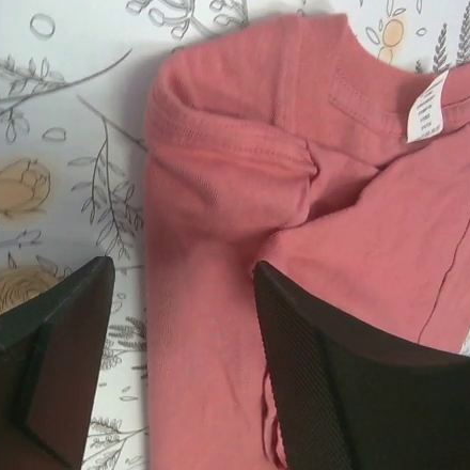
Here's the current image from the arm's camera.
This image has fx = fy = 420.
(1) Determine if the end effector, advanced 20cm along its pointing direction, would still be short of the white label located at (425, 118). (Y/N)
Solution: N.
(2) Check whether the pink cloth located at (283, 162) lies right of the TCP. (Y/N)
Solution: Y.
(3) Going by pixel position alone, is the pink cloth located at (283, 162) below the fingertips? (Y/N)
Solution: N.
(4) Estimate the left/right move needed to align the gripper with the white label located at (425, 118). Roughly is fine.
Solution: 12cm to the right.
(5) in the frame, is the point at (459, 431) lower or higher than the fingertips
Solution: Lower.
